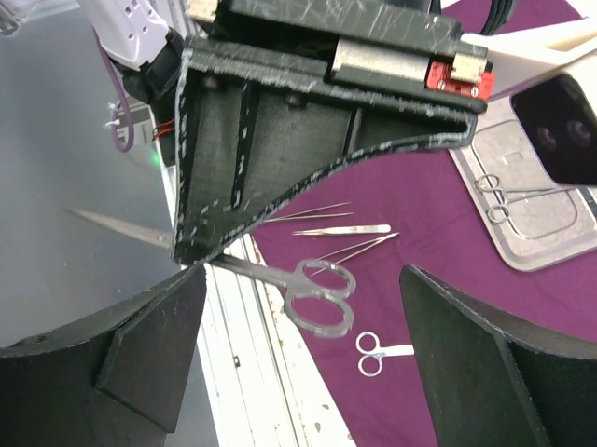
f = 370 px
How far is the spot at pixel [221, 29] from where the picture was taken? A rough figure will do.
11 cm

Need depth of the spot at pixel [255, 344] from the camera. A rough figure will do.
47 cm

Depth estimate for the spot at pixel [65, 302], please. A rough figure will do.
50 cm

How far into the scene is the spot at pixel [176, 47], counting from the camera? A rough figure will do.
45 cm

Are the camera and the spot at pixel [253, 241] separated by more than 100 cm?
no

